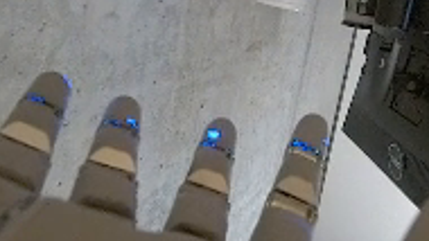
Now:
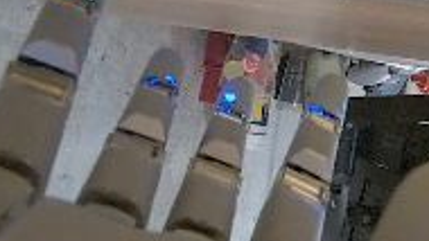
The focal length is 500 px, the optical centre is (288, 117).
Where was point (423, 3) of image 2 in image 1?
out of view
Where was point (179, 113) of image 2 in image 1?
out of view
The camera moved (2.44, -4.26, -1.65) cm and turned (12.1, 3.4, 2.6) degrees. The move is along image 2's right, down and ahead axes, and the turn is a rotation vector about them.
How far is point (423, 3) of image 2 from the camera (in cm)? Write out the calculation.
Match in image 1: out of view, so can't triangulate
Depth ≈ 27.4 cm
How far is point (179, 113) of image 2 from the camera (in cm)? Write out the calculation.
Match in image 1: out of view, so can't triangulate
Depth ≈ 87.6 cm
